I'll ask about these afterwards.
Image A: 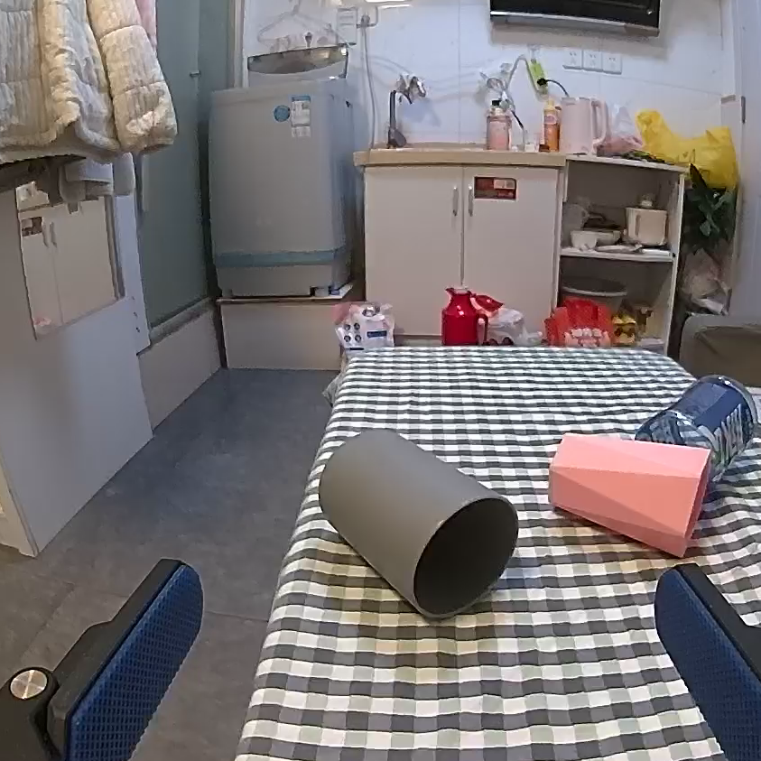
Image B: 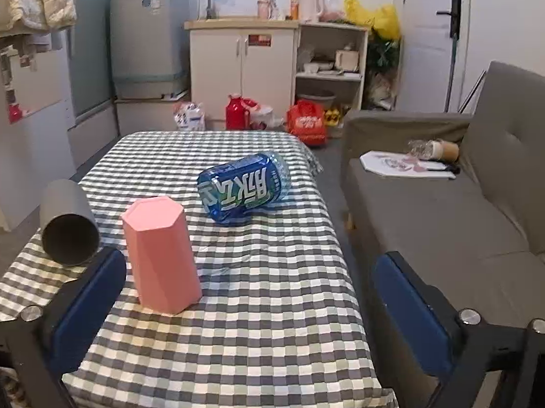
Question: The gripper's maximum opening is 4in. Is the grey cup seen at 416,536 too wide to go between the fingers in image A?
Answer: No

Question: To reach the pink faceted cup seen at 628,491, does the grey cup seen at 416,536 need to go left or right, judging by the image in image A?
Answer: Right

